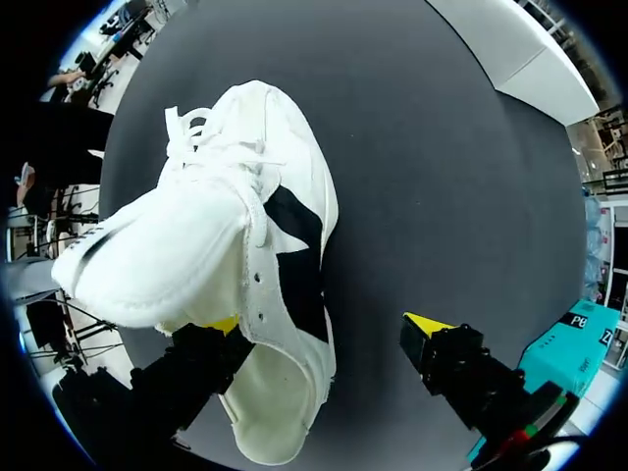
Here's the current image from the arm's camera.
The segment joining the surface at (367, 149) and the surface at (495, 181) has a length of 15.8cm.
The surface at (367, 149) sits 17.6cm from the camera.
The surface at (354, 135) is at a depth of 17.5cm.
